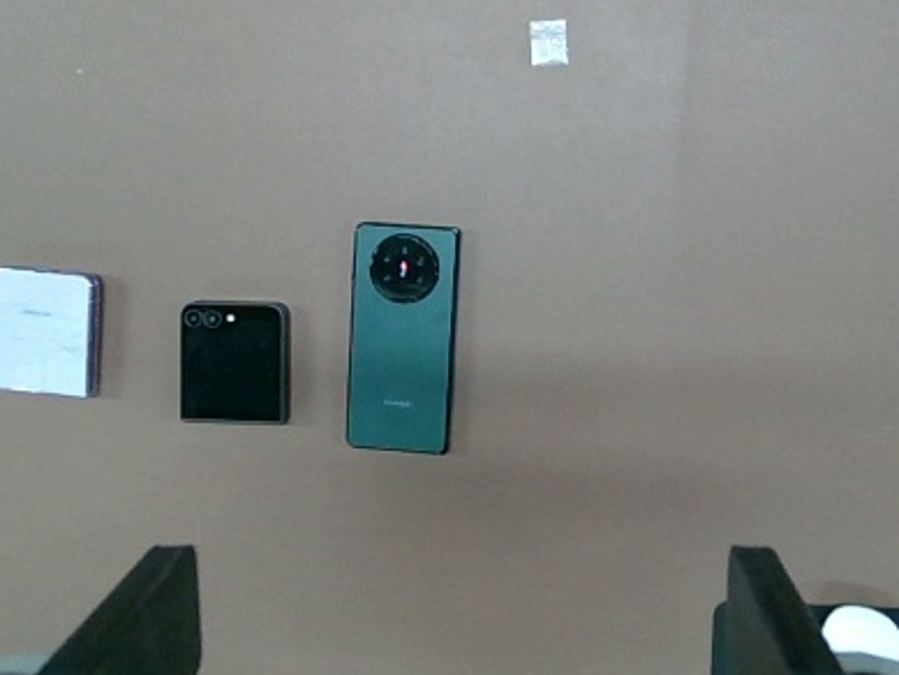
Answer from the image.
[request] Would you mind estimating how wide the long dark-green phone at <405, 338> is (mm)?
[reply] 72 mm.
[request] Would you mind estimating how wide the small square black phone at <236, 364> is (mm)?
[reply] 76 mm.
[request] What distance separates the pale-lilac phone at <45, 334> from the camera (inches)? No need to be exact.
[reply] 24 in.
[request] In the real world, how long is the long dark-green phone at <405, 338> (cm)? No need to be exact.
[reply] 16 cm.
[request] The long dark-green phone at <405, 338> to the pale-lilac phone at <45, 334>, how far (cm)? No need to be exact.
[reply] 25 cm.
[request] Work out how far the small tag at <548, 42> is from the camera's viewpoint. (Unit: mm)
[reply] 601 mm.
